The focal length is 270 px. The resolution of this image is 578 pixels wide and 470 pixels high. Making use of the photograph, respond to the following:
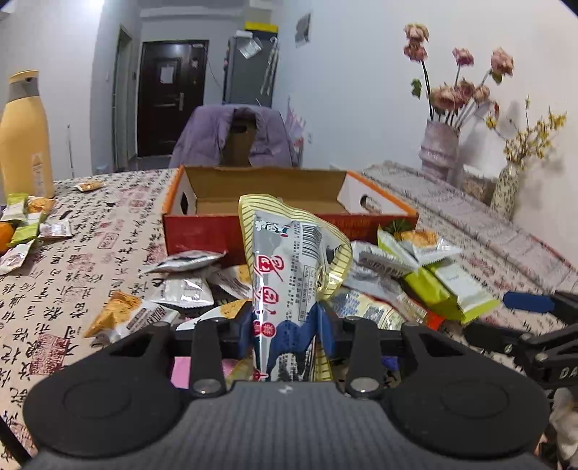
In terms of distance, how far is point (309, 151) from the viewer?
6.821 feet

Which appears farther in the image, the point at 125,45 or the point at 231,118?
the point at 125,45

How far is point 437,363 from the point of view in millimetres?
62

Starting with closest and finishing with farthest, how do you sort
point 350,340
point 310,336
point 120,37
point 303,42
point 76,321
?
point 350,340 < point 310,336 < point 76,321 < point 303,42 < point 120,37

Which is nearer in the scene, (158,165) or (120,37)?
(120,37)

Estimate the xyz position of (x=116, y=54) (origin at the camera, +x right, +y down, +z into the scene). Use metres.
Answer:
(-2.169, -2.379, 2.303)

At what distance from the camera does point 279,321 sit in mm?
118

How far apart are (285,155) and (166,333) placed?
1.317 metres

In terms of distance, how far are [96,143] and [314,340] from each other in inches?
122.43

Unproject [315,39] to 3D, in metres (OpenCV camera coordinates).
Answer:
(0.237, -1.644, 1.756)

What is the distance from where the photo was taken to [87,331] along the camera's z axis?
0.175 metres

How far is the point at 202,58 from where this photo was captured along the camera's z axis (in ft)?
12.212

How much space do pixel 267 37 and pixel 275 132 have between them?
2.281 m

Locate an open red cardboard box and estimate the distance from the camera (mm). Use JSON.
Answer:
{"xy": [202, 235], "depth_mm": 276}

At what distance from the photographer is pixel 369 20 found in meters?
1.130

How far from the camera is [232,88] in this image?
107.31 inches

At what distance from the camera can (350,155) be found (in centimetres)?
154.9

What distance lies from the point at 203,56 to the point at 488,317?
16.606 ft
